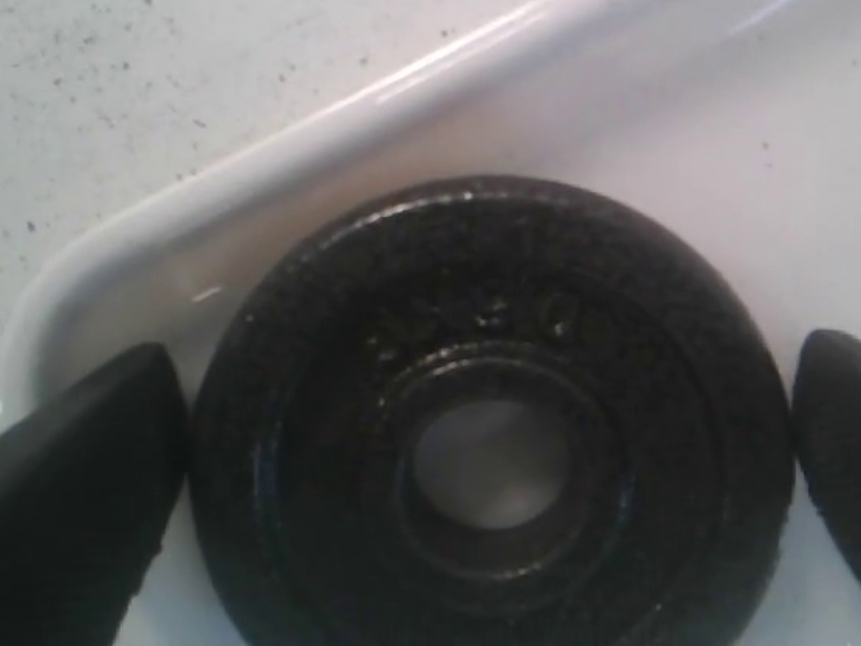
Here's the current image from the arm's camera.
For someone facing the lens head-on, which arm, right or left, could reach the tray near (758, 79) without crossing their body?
left
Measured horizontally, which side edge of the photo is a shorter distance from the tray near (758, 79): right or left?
right
